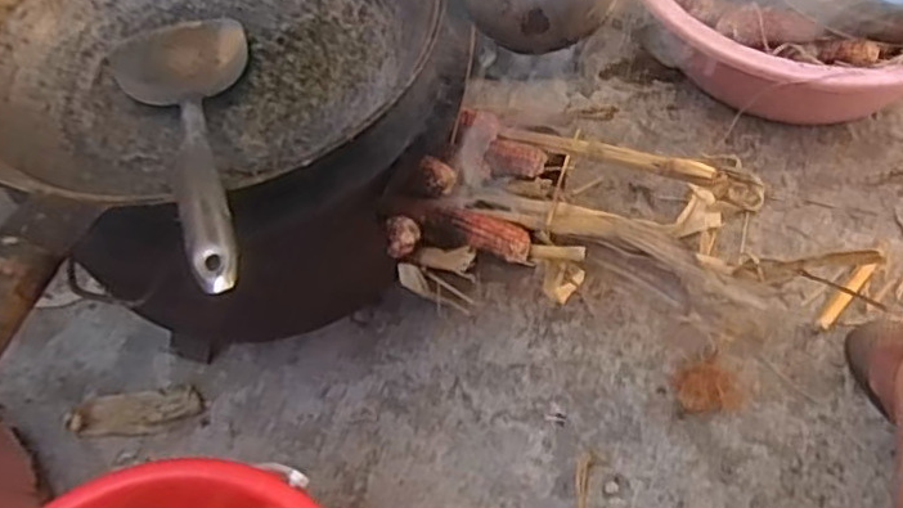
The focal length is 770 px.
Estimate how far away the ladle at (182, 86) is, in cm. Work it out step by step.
Endpoints: (133, 36), (235, 286)
Physical size ≈ 17.1 cm
Size in the image = √((235 - 133)² + (286 - 36)²) = 270 px
Depth = focal length × physical size / size in the image = 770 × 17.1 / 270 = 48.8 cm
